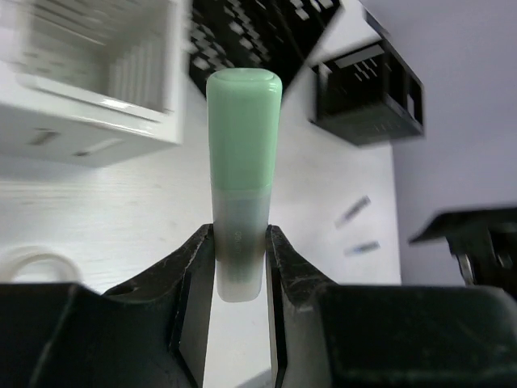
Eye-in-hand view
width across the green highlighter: 22mm
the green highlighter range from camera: 95mm
